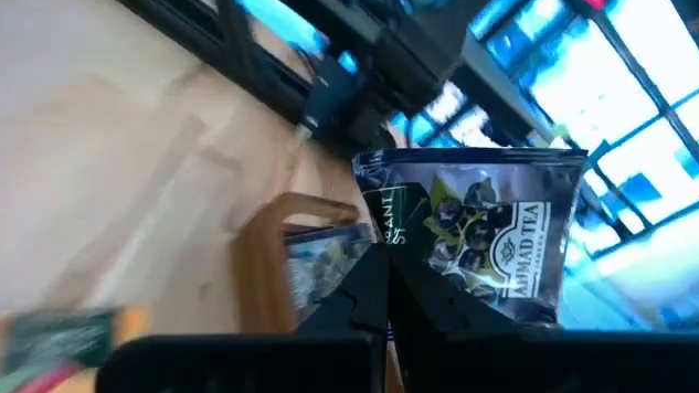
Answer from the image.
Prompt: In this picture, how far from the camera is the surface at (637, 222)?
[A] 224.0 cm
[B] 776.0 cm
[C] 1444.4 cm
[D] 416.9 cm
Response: [D] 416.9 cm

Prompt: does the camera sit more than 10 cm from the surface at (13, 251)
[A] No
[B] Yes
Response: [B] Yes

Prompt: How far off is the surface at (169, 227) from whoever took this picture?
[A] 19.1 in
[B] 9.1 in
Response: [B] 9.1 in

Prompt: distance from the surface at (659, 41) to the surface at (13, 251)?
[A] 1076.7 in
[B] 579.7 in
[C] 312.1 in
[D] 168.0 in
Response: [D] 168.0 in

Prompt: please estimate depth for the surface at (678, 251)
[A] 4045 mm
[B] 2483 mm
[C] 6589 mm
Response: [A] 4045 mm

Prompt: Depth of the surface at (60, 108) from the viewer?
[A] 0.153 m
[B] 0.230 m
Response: [B] 0.230 m

